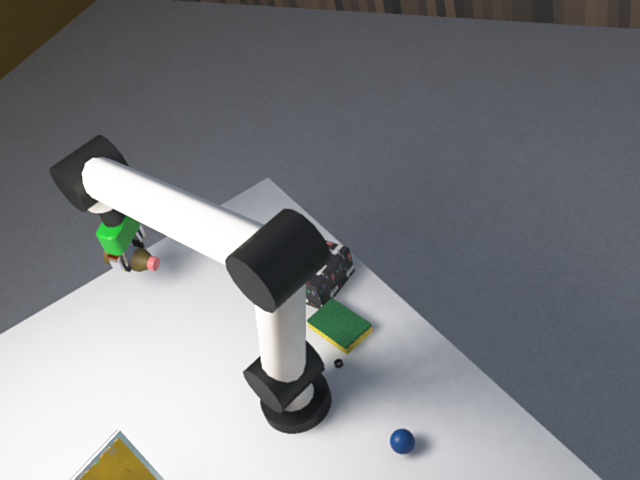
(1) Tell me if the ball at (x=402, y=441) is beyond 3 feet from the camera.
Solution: yes
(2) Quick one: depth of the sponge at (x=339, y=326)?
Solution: 5.0 feet
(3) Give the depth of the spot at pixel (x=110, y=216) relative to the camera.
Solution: 5.0 feet
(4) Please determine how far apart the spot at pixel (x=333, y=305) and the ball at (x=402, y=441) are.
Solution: 1.2 feet
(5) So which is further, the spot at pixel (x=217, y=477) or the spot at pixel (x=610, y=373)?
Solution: the spot at pixel (x=610, y=373)
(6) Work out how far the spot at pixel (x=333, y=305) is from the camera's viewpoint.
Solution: 5.2 feet
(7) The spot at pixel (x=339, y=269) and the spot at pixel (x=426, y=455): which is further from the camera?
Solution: the spot at pixel (x=339, y=269)
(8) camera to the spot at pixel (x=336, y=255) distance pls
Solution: 5.3 feet
